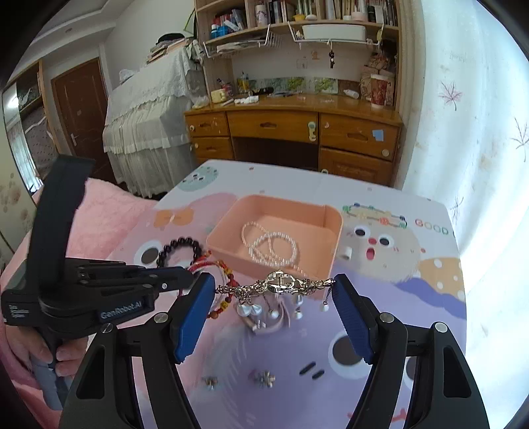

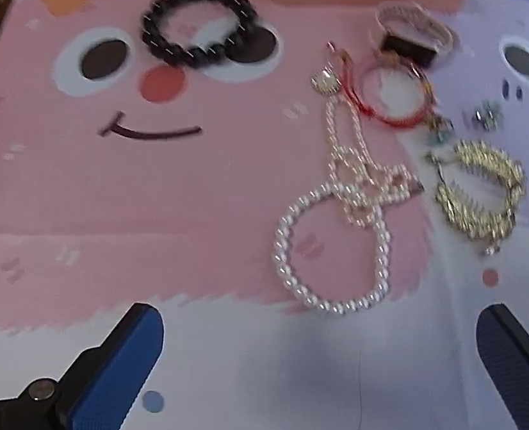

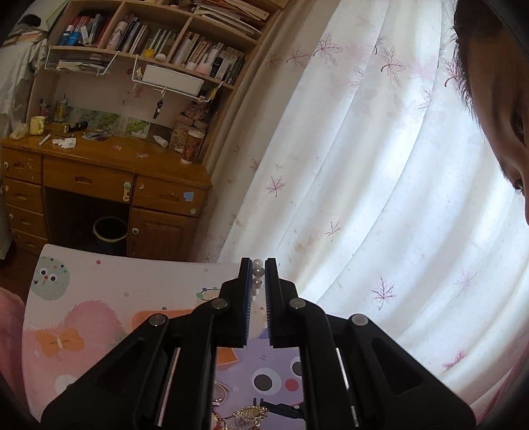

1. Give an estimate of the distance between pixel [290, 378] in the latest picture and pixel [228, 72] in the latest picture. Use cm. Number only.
131.6
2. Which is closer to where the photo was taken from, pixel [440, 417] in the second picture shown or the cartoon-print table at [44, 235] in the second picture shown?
pixel [440, 417] in the second picture shown
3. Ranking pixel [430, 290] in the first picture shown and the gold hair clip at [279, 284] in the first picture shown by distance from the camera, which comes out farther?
pixel [430, 290] in the first picture shown
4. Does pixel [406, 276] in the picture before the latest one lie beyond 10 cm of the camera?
yep
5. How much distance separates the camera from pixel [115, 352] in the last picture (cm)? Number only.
3.9
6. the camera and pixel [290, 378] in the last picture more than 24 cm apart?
yep
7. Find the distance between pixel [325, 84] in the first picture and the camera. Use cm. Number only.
106.9
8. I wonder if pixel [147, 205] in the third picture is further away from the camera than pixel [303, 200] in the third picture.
yep
